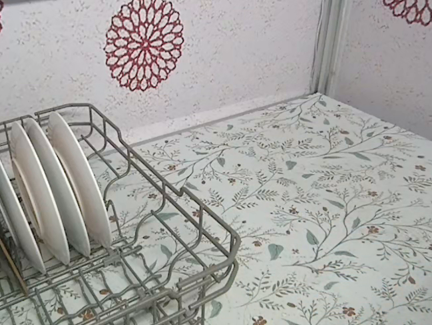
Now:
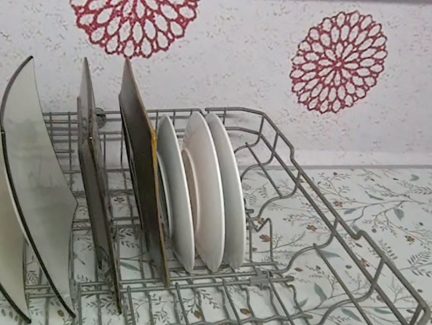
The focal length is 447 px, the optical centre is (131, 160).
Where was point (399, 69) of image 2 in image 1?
[196, 38]
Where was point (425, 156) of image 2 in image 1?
[238, 106]
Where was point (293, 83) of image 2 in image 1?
[111, 69]
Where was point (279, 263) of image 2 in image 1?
[128, 237]
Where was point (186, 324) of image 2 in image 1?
[51, 324]
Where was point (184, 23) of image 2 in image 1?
out of view
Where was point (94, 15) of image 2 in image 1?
out of view
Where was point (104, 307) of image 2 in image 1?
out of view
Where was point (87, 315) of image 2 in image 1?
out of view
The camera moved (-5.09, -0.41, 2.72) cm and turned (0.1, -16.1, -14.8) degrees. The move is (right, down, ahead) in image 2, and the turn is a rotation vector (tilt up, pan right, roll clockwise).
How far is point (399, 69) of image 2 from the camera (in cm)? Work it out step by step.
In image 1: (196, 38)
Lens distortion: small, but non-square pixels can throw off triangulation
Estimated depth: about 79.1 cm
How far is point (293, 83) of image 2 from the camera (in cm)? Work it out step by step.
In image 1: (111, 69)
Lens distortion: small, but non-square pixels can throw off triangulation
Estimated depth: about 78.3 cm
